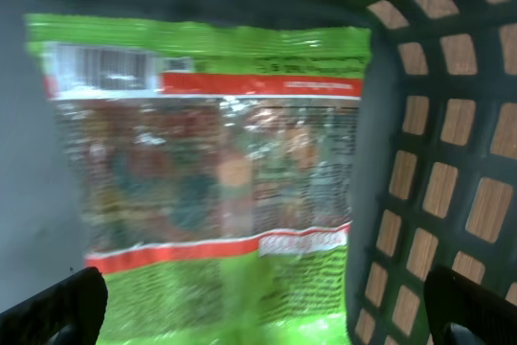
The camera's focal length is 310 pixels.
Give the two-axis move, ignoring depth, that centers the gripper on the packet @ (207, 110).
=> left by 2.3 centimetres and up by 4.0 centimetres
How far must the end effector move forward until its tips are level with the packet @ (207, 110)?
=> 5.3 centimetres
